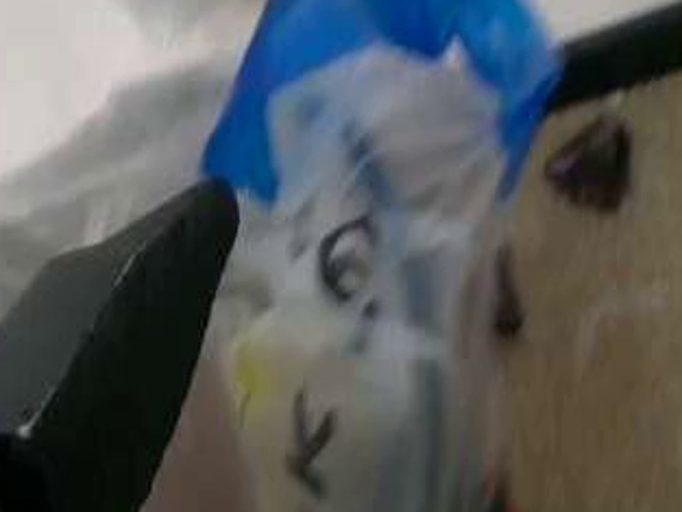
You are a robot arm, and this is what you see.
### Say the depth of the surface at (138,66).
0.536m

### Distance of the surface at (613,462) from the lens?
0.423m

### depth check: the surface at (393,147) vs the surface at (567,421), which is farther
The surface at (567,421)

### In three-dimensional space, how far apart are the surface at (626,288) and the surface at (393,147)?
0.282m

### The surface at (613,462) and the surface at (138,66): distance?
0.389m

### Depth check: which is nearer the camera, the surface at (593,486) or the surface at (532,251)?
The surface at (593,486)

